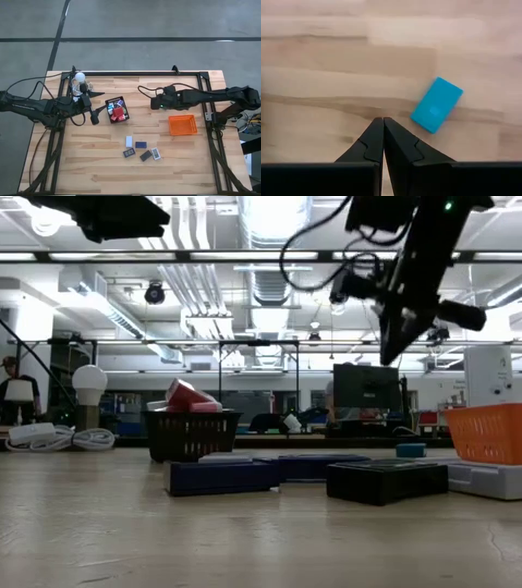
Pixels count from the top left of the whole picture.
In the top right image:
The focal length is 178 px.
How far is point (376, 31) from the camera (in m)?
0.260
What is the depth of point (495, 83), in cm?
22.0
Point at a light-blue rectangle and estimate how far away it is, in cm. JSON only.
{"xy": [437, 104], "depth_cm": 21.6}
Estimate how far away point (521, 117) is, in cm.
20.8
